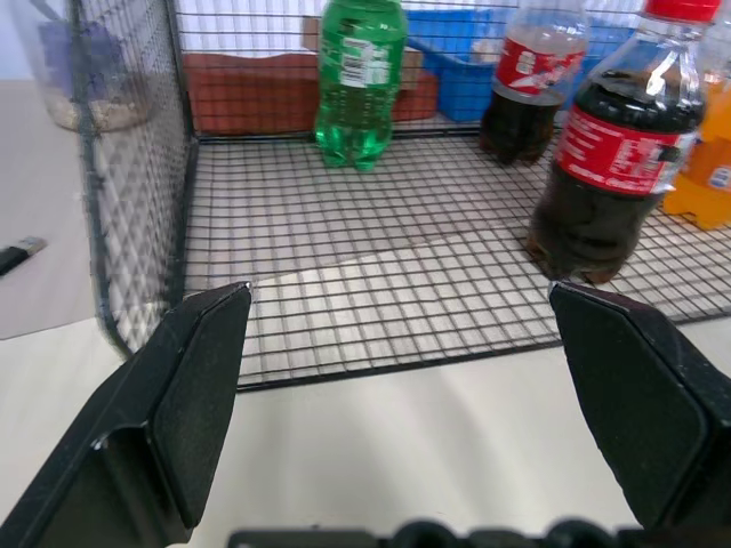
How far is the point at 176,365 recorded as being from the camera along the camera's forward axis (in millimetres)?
66

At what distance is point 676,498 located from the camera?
65 mm

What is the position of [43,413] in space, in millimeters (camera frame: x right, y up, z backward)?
(-135, -59, -188)

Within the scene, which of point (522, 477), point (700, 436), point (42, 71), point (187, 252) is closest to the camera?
point (700, 436)

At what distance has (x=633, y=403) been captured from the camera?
0.074 m

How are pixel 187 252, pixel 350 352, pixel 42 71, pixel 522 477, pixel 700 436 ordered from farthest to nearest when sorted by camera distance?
pixel 42 71 → pixel 187 252 → pixel 350 352 → pixel 522 477 → pixel 700 436

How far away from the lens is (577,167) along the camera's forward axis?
23.1 centimetres

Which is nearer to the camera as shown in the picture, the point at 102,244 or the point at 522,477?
the point at 102,244

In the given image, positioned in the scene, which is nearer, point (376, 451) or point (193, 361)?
point (193, 361)

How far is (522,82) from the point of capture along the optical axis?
34.0 cm

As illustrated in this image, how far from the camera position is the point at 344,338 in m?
0.230

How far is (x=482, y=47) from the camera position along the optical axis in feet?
1.371

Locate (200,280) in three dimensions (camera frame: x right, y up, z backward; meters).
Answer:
(-0.093, -0.003, -0.257)

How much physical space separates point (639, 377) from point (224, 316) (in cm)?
7.3

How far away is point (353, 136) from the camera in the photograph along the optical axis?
13.44 inches

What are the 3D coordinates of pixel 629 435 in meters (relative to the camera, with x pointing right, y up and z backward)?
(0.045, -0.027, -0.075)

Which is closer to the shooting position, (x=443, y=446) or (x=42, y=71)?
(x=443, y=446)

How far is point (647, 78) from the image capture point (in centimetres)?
20.4

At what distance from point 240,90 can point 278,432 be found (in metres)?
0.294

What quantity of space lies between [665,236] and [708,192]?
4.1 cm

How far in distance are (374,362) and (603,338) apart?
0.478 feet

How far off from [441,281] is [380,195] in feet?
0.335

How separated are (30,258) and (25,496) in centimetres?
26.6
